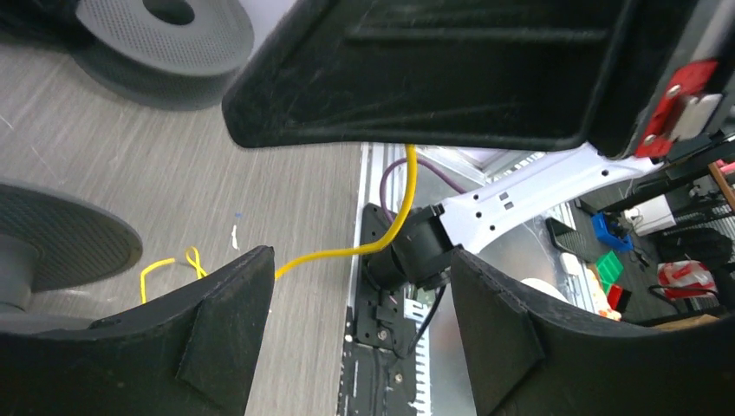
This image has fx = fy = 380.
measured depth of the spot at pixel (486, 326) ... 11 cm
measured depth of the spool at pixel (61, 238) ... 22 cm
measured depth of the spot at pixel (468, 167) ... 76 cm
measured depth of the spot at pixel (578, 203) ... 290 cm
measured depth of the spot at pixel (297, 305) ... 43 cm
measured depth of the spot at pixel (53, 242) ... 22 cm
the spot at pixel (330, 87) distance from viewpoint ... 8 cm
